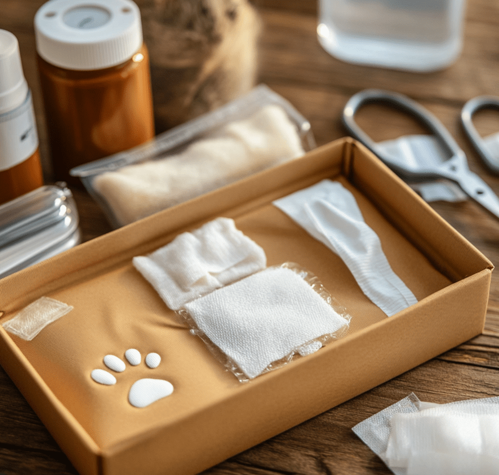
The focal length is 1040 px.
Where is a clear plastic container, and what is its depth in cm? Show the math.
Pixel: (195, 158)
Opposite edges: (93, 198), (302, 116)
Apparent size = √((302 - 93)² + (198 - 116)²) = 225 px
Real size ≈ 10.2 cm
Depth = focal length × real size / apparent size = 1040 × 10.2 / 225 = 47.1 cm
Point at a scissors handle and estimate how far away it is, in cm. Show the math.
Pixel: (398, 105)
Opposite edges: (345, 105), (462, 151)
Apparent size = √((462 - 345)² + (151 - 105)²) = 126 px
Real size ≈ 6.2 cm
Depth = focal length × real size / apparent size = 1040 × 6.2 / 126 = 51.2 cm
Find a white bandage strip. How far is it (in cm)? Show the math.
Pixel: (349, 241)
Opposite edges: (304, 189), (405, 308)
Apparent size = √((405 - 304)² + (308 - 189)²) = 156 px
Real size ≈ 6.5 cm
Depth = focal length × real size / apparent size = 1040 × 6.5 / 156 = 43.3 cm
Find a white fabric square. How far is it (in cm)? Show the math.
Pixel: (264, 318)
Opposite edges: (196, 323), (344, 318)
Apparent size = √((344 - 196)² + (323 - 318)²) = 148 px
Real size ≈ 5.6 cm
Depth = focal length × real size / apparent size = 1040 × 5.6 / 148 = 39.4 cm
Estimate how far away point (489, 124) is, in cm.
51.8
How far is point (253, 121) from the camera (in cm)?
49.4
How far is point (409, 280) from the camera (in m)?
0.42
